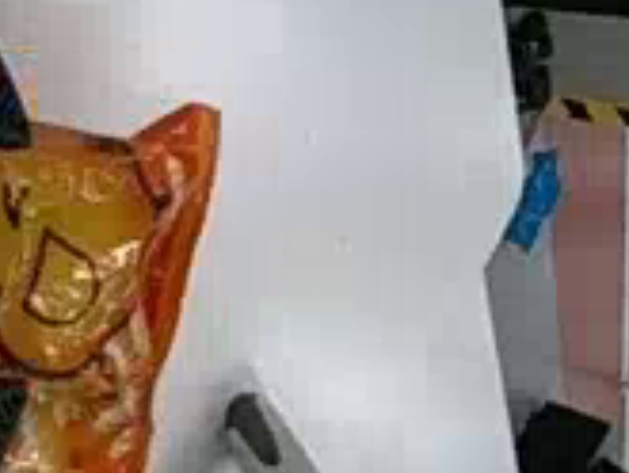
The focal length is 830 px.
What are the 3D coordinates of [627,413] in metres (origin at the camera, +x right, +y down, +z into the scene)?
(2.154, 1.226, 5.694)

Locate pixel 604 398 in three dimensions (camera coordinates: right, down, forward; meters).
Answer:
(1.734, 0.974, 4.952)

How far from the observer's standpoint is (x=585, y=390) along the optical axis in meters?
4.556

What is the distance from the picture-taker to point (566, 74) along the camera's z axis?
265.9 cm

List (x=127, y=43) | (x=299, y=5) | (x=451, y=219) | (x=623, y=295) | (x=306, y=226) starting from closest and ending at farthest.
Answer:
(x=127, y=43) < (x=299, y=5) < (x=306, y=226) < (x=451, y=219) < (x=623, y=295)

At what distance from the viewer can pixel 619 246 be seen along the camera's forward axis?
13.909ft

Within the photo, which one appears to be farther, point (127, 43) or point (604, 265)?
point (604, 265)

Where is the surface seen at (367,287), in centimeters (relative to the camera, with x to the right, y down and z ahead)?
(3.6, 3.5, 56.5)

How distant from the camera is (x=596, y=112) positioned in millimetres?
2688

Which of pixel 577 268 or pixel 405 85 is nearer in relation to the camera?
pixel 405 85

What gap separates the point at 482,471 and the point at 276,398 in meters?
0.486

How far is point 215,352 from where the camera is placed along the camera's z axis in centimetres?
44.0

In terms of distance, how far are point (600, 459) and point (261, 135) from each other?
3.496 metres

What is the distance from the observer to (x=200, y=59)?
0.375 metres

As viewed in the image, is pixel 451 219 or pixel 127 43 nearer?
pixel 127 43

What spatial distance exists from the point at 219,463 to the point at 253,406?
0.048 m

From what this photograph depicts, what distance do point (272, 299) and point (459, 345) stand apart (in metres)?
0.335

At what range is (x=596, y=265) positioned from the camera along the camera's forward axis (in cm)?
403.2

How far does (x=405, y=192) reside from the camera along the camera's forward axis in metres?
0.573

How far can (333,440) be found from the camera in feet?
1.907

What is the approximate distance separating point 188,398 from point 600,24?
7.697 feet

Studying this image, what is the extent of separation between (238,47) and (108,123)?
0.083 m

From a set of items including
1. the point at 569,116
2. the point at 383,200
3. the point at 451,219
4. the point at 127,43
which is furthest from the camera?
the point at 569,116
